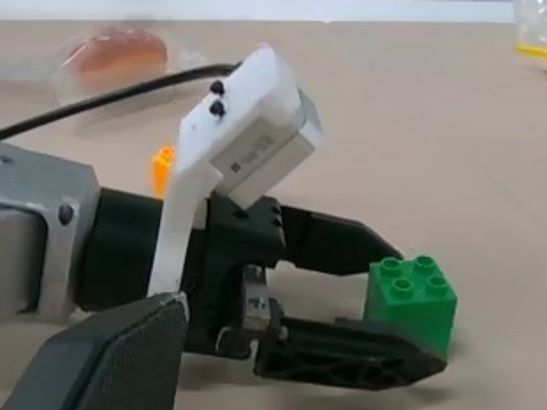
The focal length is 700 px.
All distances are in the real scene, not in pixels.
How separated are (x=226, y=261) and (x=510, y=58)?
21.87 inches

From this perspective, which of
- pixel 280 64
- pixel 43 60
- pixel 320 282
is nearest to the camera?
pixel 280 64

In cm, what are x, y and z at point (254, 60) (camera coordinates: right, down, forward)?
(-0.6, -4.6, 22.9)

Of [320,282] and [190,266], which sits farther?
[320,282]

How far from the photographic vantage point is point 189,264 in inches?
9.51

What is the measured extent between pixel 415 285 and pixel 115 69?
0.332 m

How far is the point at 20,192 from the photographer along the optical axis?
24.2 cm

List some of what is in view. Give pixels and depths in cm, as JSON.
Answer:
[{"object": "green cube", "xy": [414, 301], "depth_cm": 26.9}]

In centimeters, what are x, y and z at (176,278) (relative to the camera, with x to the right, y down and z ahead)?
(-3.2, 2.5, 23.7)

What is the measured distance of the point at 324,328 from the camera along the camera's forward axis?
0.249 meters

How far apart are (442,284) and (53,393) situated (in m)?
0.227

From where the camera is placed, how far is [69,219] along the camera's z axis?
0.245 metres

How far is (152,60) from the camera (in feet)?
1.773

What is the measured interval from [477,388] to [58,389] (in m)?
0.238

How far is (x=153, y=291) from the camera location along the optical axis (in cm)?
23.8

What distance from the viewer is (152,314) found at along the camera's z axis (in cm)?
8.8

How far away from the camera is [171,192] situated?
0.228m
